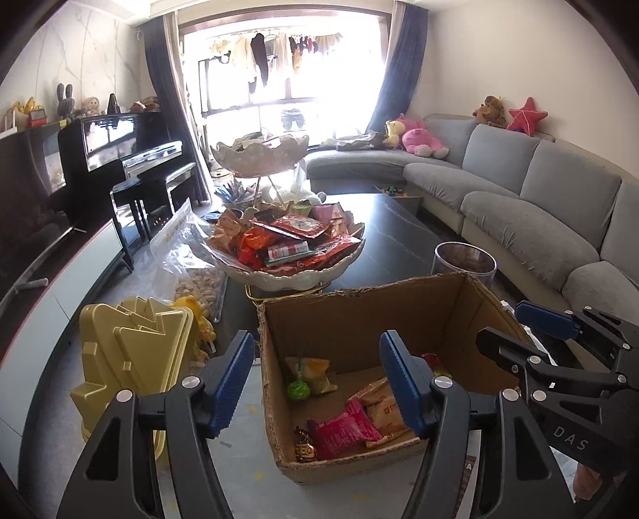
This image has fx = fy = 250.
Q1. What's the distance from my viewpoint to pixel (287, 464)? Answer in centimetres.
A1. It's about 10.5 centimetres away.

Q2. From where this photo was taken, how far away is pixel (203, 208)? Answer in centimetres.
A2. Around 205.6 centimetres.

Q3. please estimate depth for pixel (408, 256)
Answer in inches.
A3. 22.0 inches.

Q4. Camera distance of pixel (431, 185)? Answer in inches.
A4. 52.4 inches or so.

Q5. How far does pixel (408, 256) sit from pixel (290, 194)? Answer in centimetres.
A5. Roughly 36.8 centimetres in a straight line.

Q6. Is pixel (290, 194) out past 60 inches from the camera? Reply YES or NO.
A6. NO

